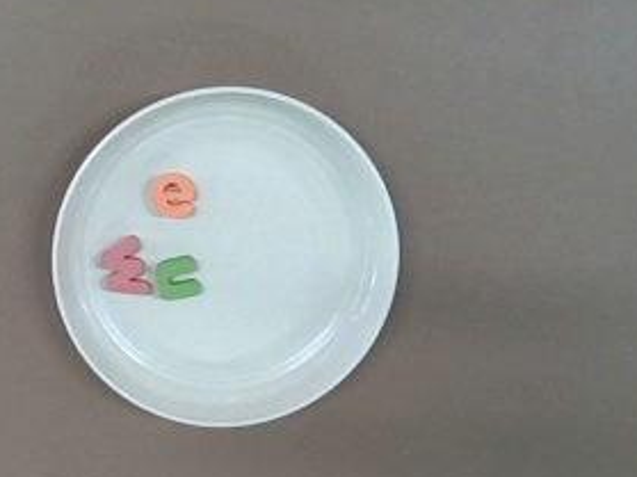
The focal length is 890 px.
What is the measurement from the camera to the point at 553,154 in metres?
0.551

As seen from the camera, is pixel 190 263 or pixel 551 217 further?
pixel 551 217

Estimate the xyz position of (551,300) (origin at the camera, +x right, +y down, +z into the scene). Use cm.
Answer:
(13.9, 3.9, 56.7)

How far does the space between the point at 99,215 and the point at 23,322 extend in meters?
0.083

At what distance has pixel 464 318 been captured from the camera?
22.07 inches

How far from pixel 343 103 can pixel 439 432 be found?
215 millimetres

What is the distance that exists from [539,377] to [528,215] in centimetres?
10.3

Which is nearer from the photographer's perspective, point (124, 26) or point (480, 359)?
point (124, 26)

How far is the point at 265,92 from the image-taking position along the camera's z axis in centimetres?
49.0

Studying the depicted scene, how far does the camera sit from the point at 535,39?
0.536 meters

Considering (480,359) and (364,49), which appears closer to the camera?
(364,49)

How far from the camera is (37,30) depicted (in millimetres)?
487

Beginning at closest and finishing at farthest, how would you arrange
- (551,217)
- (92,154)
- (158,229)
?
(92,154)
(158,229)
(551,217)

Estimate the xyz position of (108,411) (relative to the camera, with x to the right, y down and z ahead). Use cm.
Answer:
(-13.0, 10.8, 53.4)

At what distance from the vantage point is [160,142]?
19.78 inches

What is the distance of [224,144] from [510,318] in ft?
0.674

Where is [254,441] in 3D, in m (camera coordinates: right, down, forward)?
(-0.040, 0.129, 0.554)

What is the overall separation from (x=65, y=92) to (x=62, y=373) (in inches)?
6.63

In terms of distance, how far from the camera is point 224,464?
21.80 inches

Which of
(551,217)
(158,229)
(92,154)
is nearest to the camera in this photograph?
(92,154)

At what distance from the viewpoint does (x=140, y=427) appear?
0.540 m

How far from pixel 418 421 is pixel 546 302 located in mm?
106

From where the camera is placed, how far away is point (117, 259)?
50.9 cm
